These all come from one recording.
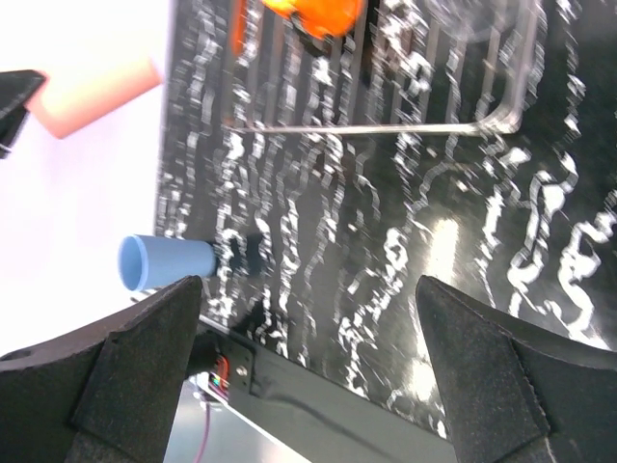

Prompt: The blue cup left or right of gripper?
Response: left

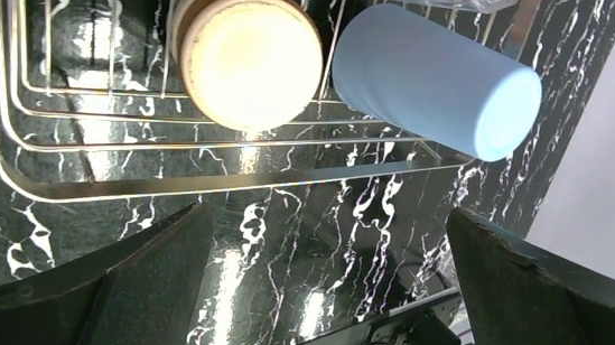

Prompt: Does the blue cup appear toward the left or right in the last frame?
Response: right

